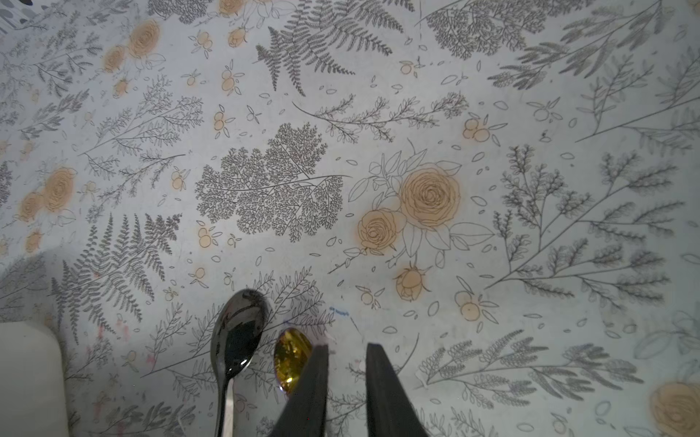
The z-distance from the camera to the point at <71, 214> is 243 millimeters.
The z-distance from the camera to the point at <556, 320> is 139 millimeters.
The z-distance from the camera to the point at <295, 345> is 152 millimeters.
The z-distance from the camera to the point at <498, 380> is 141 millimeters.
